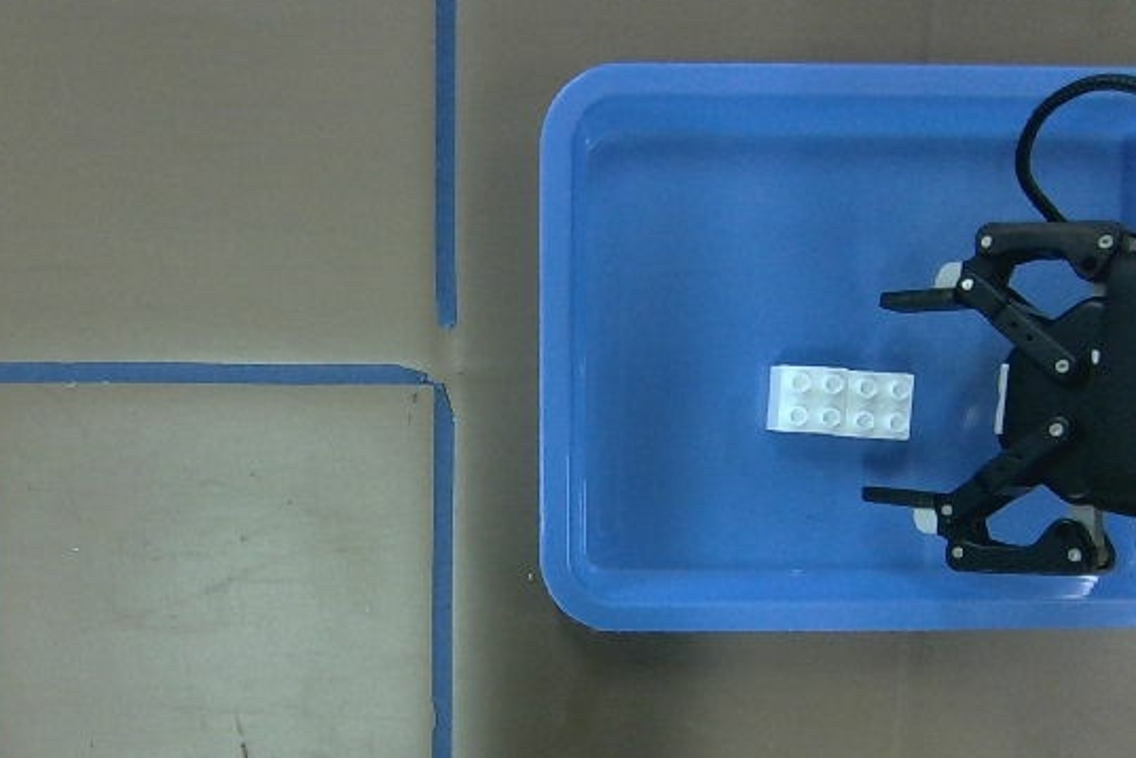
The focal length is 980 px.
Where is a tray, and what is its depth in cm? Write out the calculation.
Location: (735, 206)
Edge pixels: (850, 66), (850, 627)
Apparent size = 627 - 66 = 561 px
Physical size ≈ 26.3 cm
Distance from the camera = focal length * physical size / apparent size = 980 * 26.3 / 561 = 45.9 cm
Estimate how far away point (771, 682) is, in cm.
51.0
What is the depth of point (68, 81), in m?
0.478
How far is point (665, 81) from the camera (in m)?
0.451
